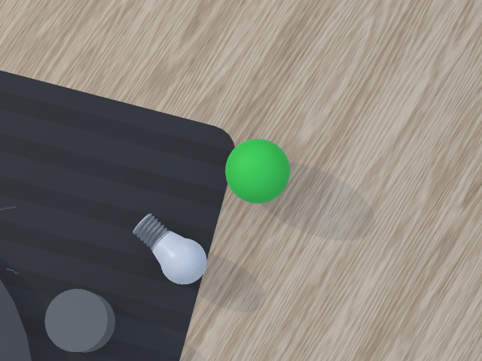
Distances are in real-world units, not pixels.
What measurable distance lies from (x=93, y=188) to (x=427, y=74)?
0.226 m

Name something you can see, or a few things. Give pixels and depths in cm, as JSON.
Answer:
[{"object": "ball", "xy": [257, 171], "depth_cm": 61.2}]

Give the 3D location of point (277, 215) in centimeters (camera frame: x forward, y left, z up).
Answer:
(64.8, -2.3, -2.2)

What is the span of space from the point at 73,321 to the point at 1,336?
0.173 ft

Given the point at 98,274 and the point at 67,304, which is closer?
the point at 67,304

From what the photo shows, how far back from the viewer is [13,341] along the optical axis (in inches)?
24.41

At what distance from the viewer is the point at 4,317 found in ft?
2.042

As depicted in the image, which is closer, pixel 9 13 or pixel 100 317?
pixel 100 317

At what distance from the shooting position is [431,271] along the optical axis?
642 mm

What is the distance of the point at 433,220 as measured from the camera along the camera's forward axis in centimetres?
64.8

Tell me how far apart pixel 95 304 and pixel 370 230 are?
177 mm

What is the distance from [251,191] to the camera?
24.29 inches

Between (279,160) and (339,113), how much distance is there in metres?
0.065

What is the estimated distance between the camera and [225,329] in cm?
63.6

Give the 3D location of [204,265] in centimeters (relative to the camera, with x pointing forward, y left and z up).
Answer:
(62.4, 2.2, -5.1)

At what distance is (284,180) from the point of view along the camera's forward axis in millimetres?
622

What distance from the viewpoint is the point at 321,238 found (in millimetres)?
646
